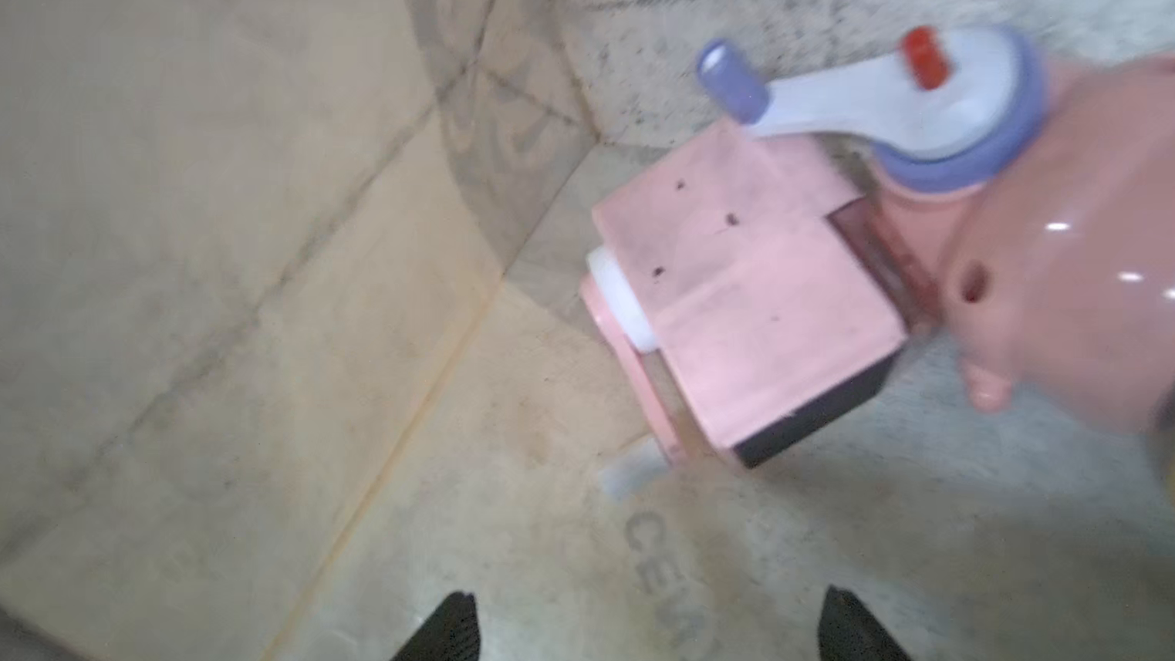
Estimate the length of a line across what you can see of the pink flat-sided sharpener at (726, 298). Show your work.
True span ≈ 6.1 cm
Opposite edges: (619, 354), (843, 238)
Span in the image = √((843 − 619)² + (354 − 238)²) = 252 px
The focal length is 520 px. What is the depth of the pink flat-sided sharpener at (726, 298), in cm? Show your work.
Depth = focal length × true span / span in the image = 520 × 6.1 / 252 = 12.6 cm
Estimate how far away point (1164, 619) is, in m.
0.117
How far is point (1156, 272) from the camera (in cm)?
9.2
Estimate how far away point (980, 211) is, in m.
0.111
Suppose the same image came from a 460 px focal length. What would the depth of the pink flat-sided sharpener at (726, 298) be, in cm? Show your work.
Depth = focal length × true span / span in the image = 460 × 6.1 / 252 = 11.1 cm
